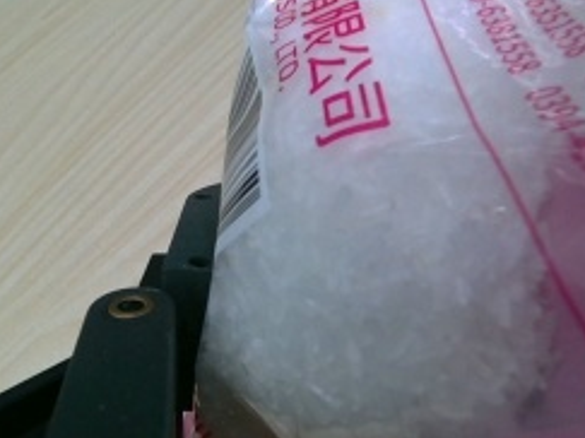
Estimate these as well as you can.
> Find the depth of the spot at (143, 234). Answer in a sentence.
It's about 7.6 inches away.
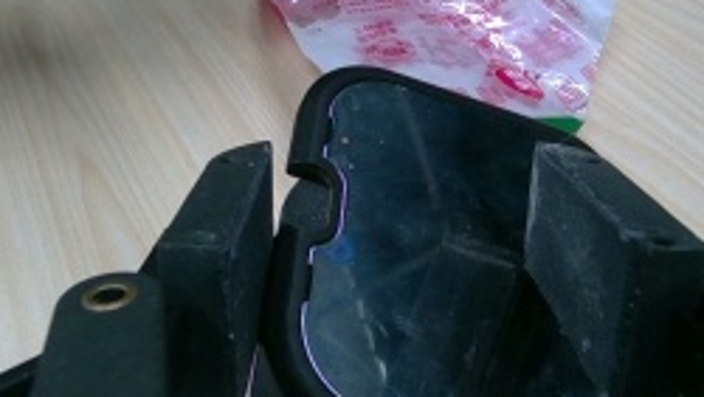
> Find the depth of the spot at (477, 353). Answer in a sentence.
It's about 3.8 inches away.
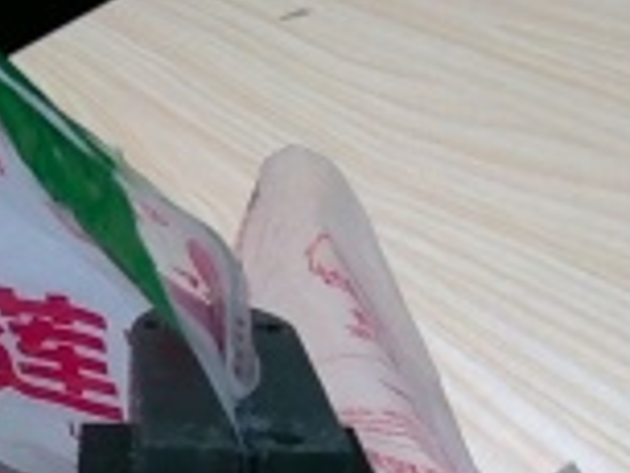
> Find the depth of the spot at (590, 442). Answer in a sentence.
It's about 10.4 inches away.
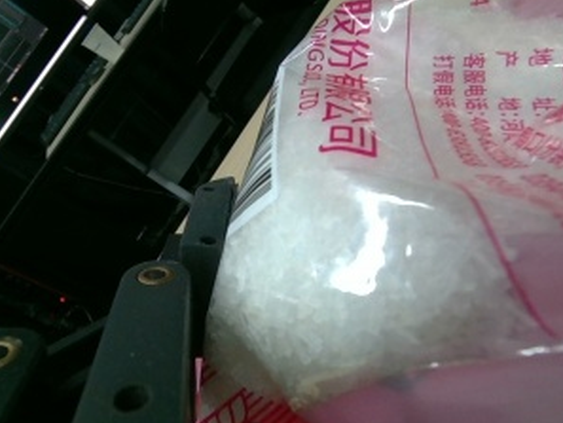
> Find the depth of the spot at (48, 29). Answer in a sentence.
It's about 55.5 inches away.
